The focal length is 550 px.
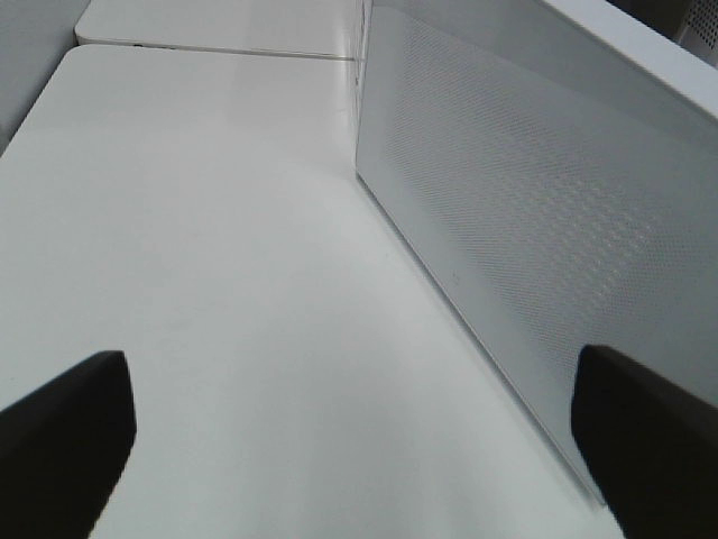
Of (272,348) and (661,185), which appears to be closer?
(661,185)

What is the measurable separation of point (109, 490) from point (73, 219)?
0.42 metres

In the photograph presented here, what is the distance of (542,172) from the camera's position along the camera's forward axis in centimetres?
30.2

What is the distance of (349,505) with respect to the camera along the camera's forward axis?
32.8cm

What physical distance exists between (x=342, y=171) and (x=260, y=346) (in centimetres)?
20.5

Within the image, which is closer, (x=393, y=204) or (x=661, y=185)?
(x=661, y=185)

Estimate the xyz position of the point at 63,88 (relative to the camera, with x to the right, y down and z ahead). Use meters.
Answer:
(-0.317, -0.169, 0.603)

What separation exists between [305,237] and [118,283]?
0.15 m

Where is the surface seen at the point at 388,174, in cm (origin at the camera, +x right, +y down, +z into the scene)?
(2.7, -6.0, 46.8)

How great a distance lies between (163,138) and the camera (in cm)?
55.4

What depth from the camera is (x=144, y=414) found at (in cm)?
35.9

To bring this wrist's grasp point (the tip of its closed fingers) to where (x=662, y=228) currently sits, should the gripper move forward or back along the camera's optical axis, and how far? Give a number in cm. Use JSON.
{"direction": "forward", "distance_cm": 12.2}

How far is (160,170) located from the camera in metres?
0.52

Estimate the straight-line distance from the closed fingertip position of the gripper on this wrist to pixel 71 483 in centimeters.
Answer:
5.6

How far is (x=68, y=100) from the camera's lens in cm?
59.0

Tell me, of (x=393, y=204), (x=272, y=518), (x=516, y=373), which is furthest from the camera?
(x=393, y=204)

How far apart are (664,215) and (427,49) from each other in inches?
7.60

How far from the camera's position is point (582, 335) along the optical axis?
307mm

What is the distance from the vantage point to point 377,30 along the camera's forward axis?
0.42 m

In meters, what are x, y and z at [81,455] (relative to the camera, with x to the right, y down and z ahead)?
(-0.049, 0.037, 0.099)

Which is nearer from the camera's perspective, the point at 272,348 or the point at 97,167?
the point at 272,348

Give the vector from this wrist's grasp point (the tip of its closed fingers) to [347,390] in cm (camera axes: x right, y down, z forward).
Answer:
(-0.7, 6.8, 25.8)

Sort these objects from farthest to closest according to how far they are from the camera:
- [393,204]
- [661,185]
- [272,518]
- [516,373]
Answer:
1. [393,204]
2. [516,373]
3. [272,518]
4. [661,185]

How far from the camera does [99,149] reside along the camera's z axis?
53.7cm

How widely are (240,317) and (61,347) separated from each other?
123 mm

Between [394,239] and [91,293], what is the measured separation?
0.800 feet

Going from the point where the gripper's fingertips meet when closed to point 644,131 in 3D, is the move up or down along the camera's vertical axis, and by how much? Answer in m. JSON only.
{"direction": "up", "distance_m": 0.080}
